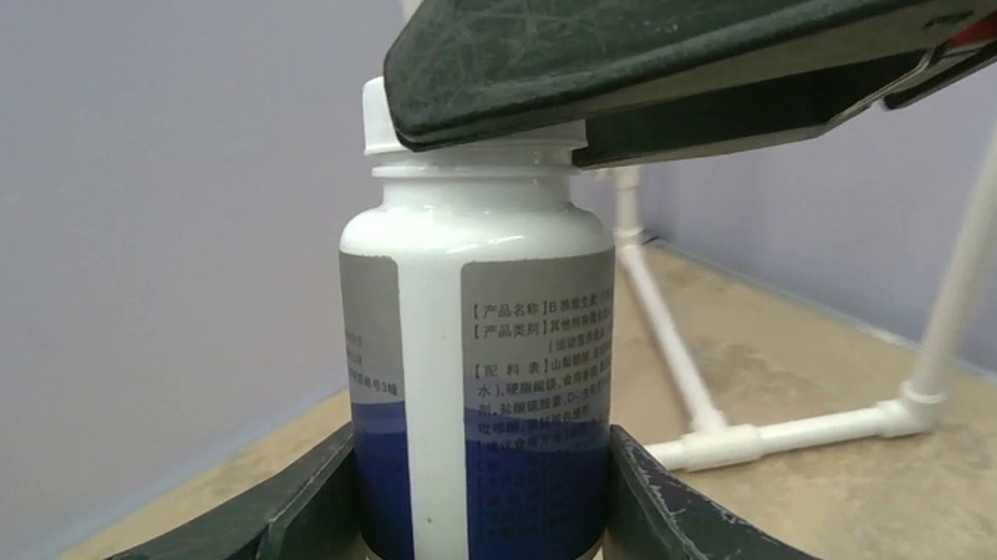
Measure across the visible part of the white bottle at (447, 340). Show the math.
Real size ≈ 4.7 cm
Edge pixels: (347, 337), (609, 346)
Apparent size = √((609 - 347)² + (346 - 337)²) = 262 px
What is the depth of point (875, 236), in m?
0.714
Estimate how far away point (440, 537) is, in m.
0.110
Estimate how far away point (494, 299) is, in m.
0.101
